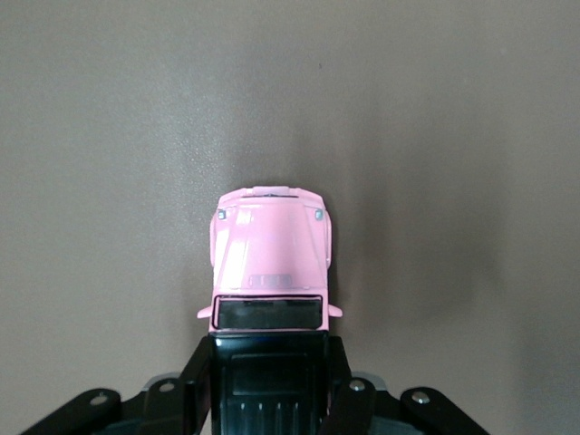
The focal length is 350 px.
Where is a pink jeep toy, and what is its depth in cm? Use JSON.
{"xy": [270, 240], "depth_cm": 13.7}
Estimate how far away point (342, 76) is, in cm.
16.5
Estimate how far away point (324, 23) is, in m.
0.16
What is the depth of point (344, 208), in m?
0.17
